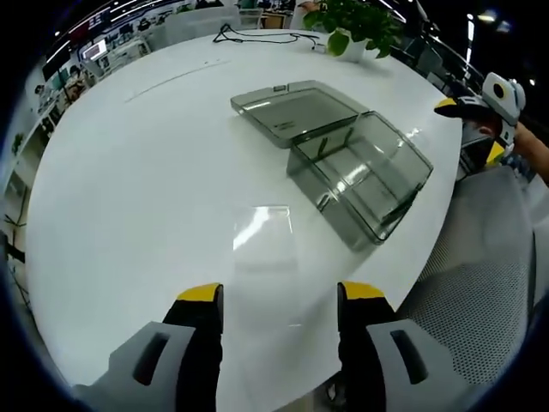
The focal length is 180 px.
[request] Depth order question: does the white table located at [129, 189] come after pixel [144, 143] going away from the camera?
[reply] no
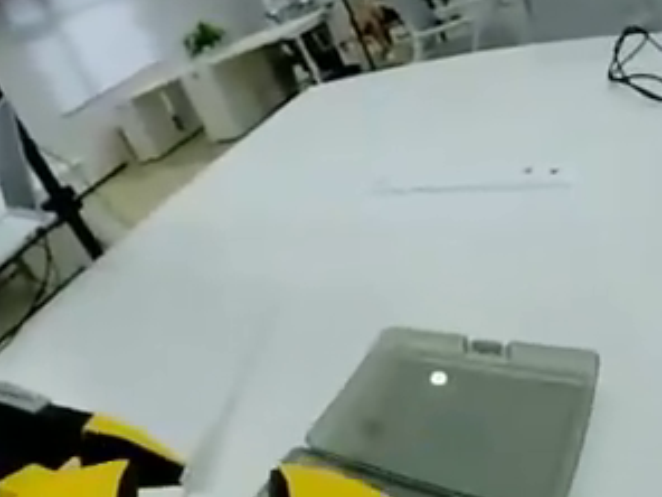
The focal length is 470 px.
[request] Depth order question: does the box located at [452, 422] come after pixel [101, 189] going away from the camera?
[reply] no
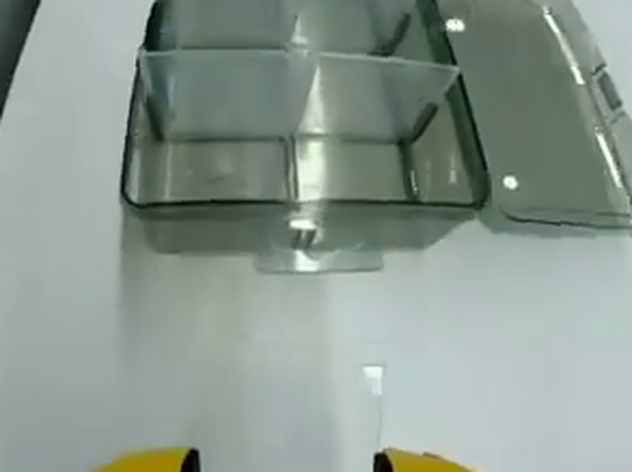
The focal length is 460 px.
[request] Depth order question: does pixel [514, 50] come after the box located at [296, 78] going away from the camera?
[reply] yes
